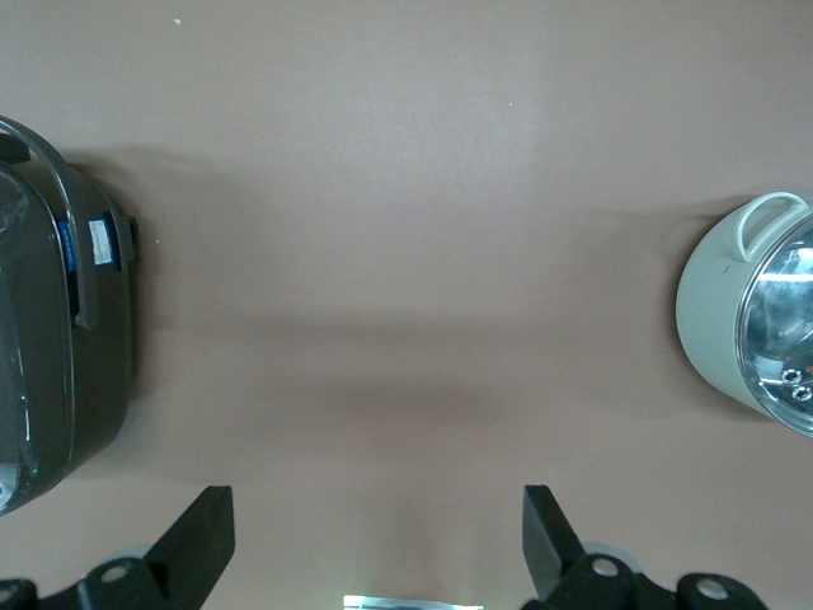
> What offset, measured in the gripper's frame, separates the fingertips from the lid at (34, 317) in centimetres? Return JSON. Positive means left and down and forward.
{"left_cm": 31.2, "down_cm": -3.4, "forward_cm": 25.7}
